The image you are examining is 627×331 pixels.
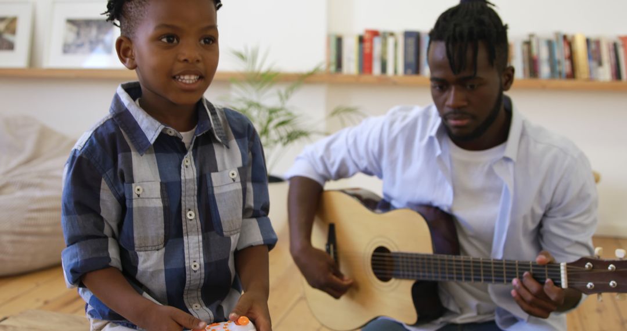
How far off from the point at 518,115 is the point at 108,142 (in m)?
1.02

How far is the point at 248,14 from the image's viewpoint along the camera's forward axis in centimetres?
395

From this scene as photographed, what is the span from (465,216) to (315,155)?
523 mm

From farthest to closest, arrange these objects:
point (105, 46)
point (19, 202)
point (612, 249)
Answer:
point (105, 46) > point (612, 249) > point (19, 202)

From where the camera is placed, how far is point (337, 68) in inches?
153

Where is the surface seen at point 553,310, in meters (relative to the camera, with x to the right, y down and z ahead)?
(0.57, 0.34, 1.42)

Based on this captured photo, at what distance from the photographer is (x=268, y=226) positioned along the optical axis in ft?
3.92

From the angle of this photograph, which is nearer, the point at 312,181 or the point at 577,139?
the point at 312,181

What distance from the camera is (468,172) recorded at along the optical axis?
5.18 ft

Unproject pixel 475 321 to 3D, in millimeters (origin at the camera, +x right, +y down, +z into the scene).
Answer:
(419, 404, 1555)

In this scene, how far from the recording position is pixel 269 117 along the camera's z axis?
11.1 ft

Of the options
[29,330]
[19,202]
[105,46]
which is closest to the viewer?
[29,330]

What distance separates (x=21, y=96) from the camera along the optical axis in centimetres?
431

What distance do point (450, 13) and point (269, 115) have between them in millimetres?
1909

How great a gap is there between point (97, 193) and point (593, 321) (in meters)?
2.08

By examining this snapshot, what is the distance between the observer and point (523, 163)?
150cm

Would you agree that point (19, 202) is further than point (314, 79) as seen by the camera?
No

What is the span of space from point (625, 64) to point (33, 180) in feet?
11.1

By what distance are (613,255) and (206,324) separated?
2902 mm

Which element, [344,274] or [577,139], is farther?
[577,139]

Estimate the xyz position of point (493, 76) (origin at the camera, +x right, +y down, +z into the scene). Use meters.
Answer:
(0.44, -0.22, 1.47)

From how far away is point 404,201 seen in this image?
170 cm

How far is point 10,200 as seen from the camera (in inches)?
109
